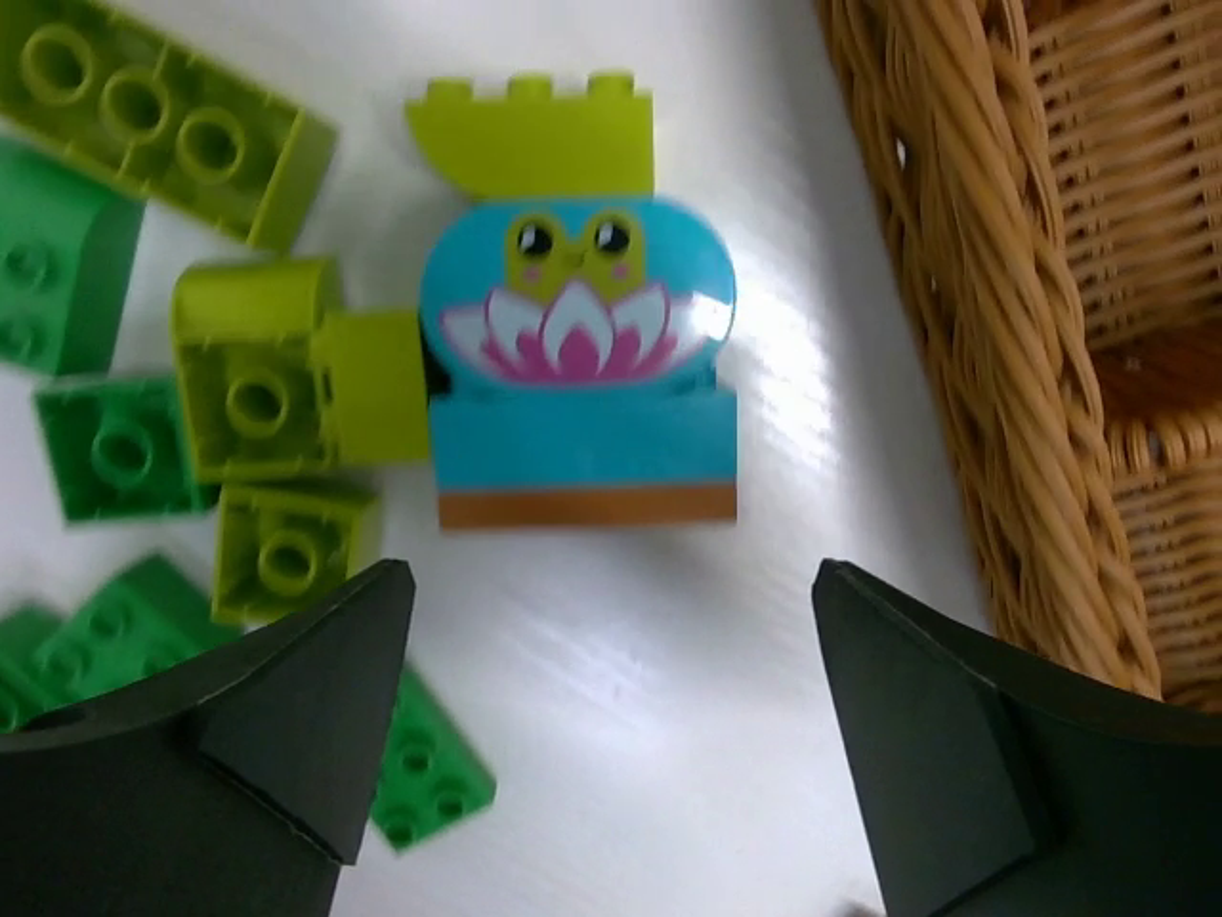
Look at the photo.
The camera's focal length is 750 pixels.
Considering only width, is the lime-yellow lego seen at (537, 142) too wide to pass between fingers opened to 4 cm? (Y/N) N
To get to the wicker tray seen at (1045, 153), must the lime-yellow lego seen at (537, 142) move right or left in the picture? right
